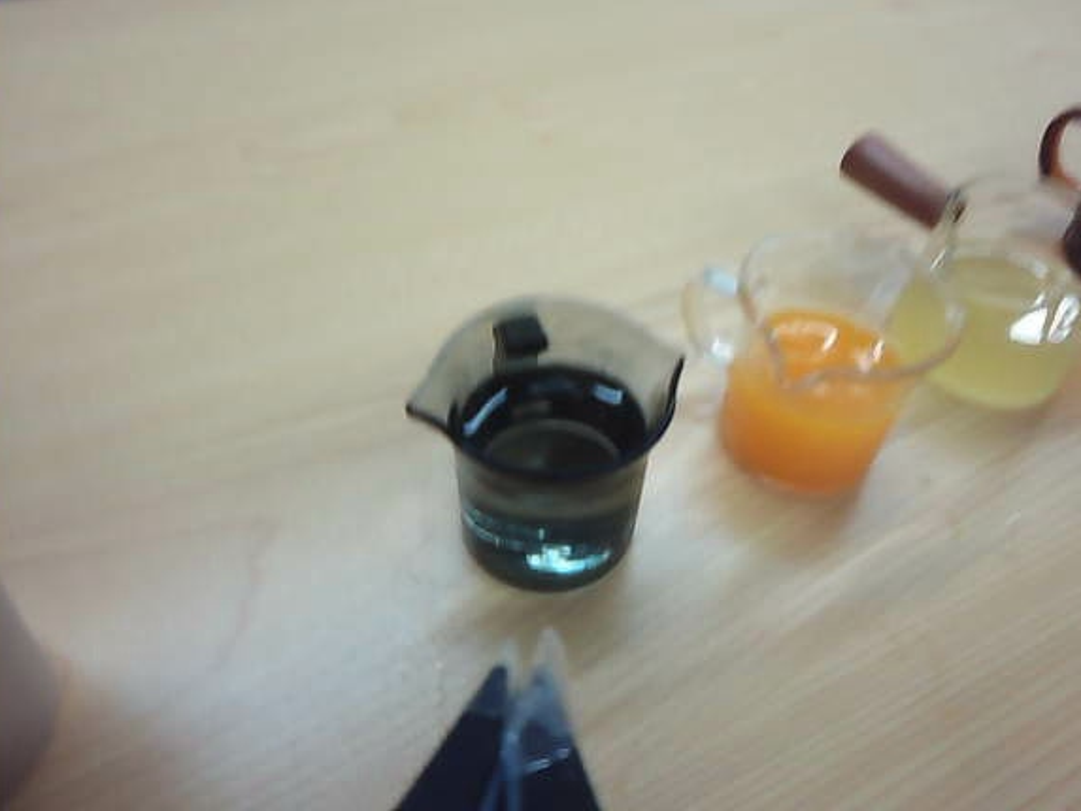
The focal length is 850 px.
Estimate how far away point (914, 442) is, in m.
0.28
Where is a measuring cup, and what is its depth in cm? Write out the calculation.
Position in the image: (819, 359)
Endpoints: (726, 389), (962, 315)
Apparent size = √((962 - 726)² + (389 - 315)²) = 247 px
True size ≈ 6.7 cm
Distance = focal length × true size / apparent size = 850 × 6.7 / 247 = 23.1 cm
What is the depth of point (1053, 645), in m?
0.23
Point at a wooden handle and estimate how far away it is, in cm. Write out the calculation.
Position in the image: (874, 161)
Endpoints: (851, 147), (942, 208)
Apparent size = √((942 - 851)² + (208 - 147)²) = 110 px
True size ≈ 4.0 cm
Distance = focal length × true size / apparent size = 850 × 4.0 / 110 = 30.9 cm
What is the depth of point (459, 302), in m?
0.30
